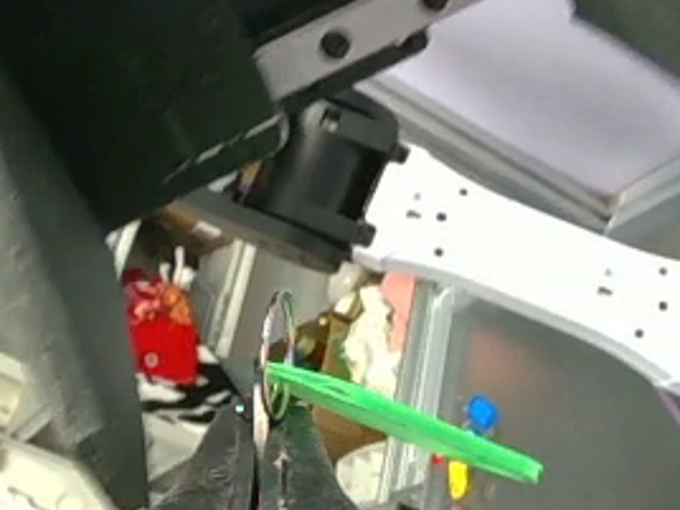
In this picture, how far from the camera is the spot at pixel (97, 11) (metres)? 0.17 m
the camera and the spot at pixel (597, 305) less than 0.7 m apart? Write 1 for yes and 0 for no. 1
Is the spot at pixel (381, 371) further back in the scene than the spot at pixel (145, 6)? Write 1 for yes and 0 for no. 1
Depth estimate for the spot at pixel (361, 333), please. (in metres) 2.34 m
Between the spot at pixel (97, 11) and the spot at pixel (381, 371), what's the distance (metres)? 2.05 m
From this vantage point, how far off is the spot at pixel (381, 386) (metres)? 2.17 m
